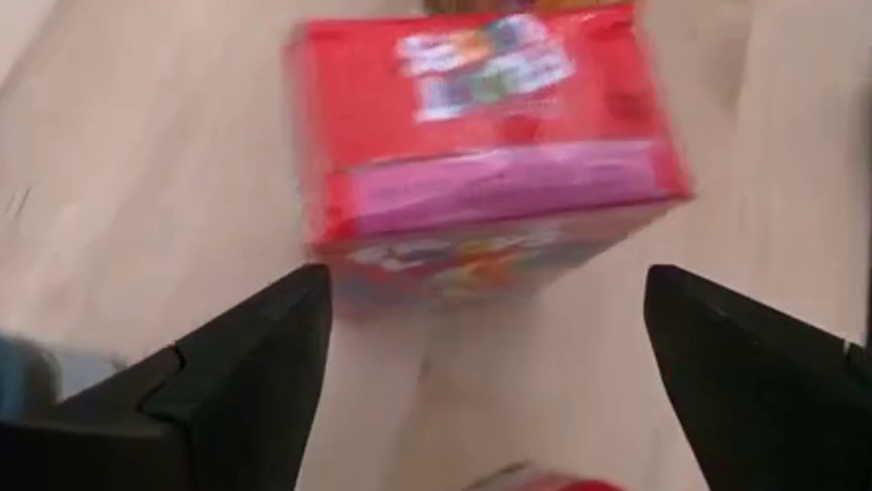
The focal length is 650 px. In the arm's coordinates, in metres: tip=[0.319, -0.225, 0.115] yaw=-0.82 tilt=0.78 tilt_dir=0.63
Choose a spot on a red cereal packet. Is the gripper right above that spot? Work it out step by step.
Red cereal packet: at (489, 150)
Going straight down, the gripper lands at: (424, 388)
Offset right in the image ≈ -0.002 m
Offset up in the image ≈ 0.024 m
Image right, in the arm's axes = (cos(yaw), sin(yaw)) = (cos(-0.82), sin(-0.82)) = (0.682, -0.731)
Image up, in the arm's axes = (-sin(yaw), cos(yaw)) = (0.731, 0.682)
Move = offset right × image right + offset up × image up = -0.002 × (0.682, -0.731) + 0.024 × (0.731, 0.682) = (0.016, 0.018) m
Target = tip + move = (0.319, -0.225) + (0.016, 0.018) = (0.335, -0.207) m
Length of the move = √(0.016² + 0.018²) = 0.024 m
Lined up (within 0.02 m)? 0.024 ≥ 0.02, so no
